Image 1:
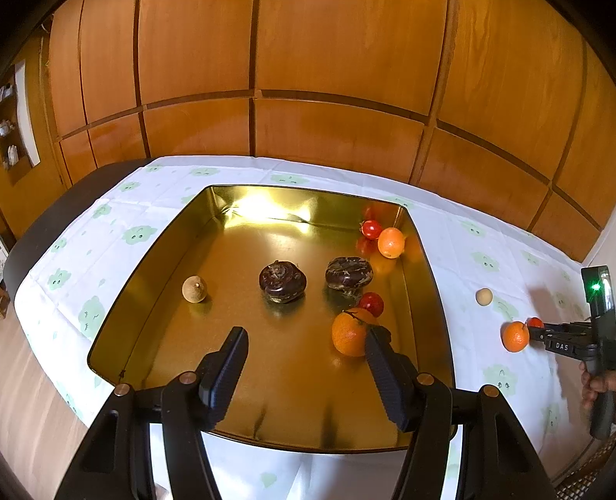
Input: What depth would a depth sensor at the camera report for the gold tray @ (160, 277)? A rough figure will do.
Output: 222 mm
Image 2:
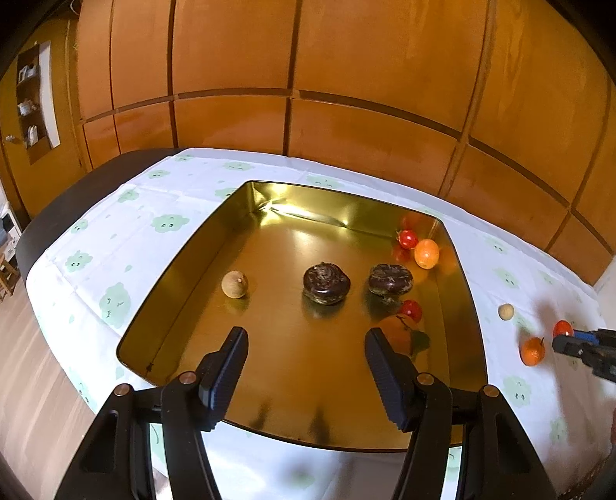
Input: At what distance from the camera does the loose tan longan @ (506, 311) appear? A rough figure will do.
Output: 236 mm
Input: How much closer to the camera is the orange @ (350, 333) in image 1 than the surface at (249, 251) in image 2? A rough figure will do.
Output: 102 mm
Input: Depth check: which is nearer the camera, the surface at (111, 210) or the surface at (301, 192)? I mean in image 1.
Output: The surface at (301, 192)
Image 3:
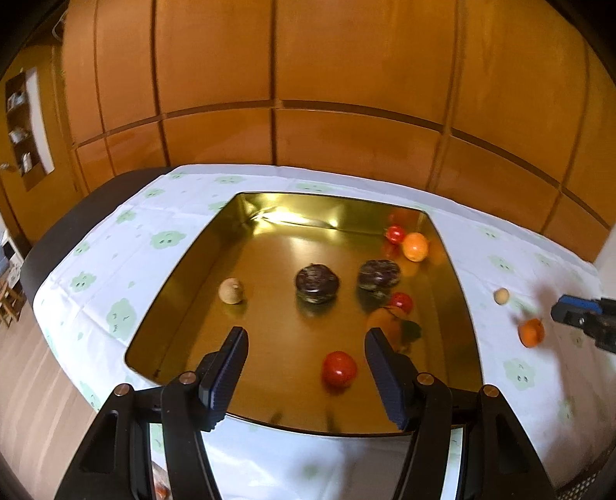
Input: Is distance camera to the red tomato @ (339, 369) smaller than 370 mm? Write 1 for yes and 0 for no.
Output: 1
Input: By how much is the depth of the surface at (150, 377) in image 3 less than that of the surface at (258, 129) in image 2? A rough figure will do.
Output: 374 mm
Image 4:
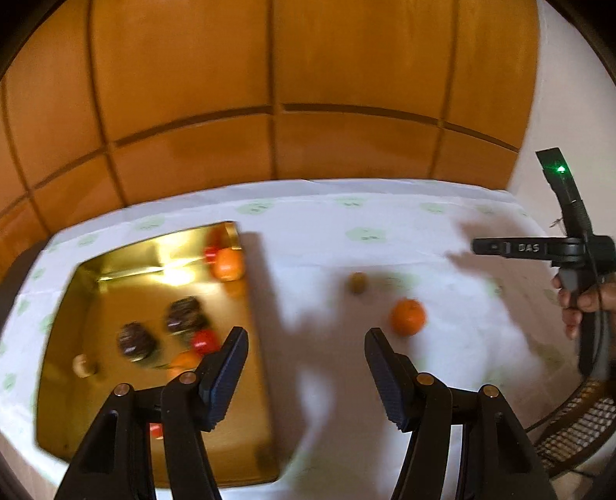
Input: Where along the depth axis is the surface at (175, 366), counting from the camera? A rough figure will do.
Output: 162 mm
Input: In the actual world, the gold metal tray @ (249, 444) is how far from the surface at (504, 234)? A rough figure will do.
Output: 596 mm
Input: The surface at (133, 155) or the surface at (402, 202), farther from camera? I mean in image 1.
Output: The surface at (133, 155)
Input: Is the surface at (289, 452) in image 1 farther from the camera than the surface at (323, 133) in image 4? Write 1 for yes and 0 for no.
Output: 0
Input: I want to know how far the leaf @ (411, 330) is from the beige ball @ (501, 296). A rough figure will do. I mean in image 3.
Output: 189 mm
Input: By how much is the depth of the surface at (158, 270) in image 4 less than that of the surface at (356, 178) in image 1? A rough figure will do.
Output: 180 mm
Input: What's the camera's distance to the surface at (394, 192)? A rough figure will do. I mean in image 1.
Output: 441 mm
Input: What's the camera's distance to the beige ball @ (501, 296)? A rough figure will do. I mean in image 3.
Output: 245 mm
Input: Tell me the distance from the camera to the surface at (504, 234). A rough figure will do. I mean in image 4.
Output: 404 mm
